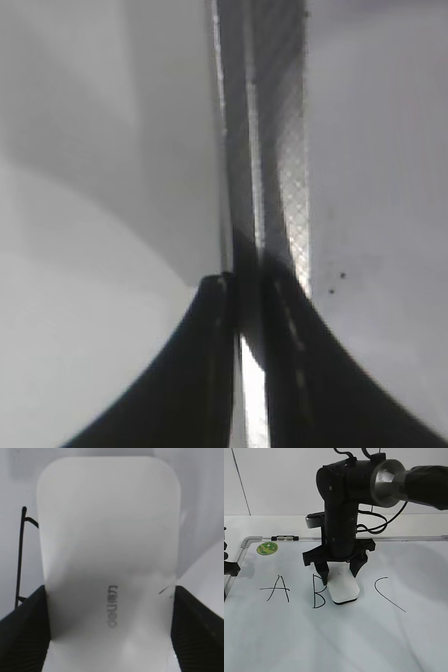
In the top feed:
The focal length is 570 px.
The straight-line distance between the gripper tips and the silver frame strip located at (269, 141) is 1.7 in.
